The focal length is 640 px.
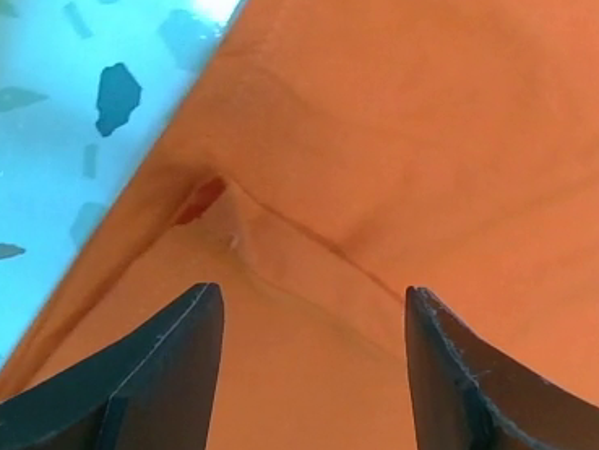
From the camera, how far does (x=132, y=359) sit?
0.100m

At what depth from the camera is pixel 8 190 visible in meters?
0.190

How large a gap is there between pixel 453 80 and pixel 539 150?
0.048 meters

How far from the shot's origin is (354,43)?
0.666 ft

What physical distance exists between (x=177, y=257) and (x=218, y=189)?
0.088 ft

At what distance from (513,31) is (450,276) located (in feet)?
0.307

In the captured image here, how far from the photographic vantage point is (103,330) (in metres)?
0.206

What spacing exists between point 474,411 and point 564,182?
0.613 feet

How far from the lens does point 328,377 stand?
0.238 m

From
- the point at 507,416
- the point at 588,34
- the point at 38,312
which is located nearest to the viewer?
the point at 507,416

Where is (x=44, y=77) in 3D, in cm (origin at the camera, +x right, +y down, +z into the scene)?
(-7.2, -4.2, 18.3)

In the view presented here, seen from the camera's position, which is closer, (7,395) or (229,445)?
(7,395)

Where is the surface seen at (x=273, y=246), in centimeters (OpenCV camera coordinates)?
(-0.8, 0.7, 20.3)

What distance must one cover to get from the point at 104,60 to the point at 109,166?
0.103ft

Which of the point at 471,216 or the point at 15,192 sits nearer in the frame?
the point at 15,192

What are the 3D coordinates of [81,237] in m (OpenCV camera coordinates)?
(-0.067, 0.004, 0.200)

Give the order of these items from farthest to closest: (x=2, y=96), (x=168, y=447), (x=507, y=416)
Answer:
(x=2, y=96)
(x=168, y=447)
(x=507, y=416)

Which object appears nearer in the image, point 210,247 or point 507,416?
point 507,416

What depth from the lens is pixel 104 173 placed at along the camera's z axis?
19.6 cm

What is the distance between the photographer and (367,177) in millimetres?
218

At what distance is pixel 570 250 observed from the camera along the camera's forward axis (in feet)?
0.832

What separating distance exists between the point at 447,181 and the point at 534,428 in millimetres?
163

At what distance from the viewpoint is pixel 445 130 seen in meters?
0.221
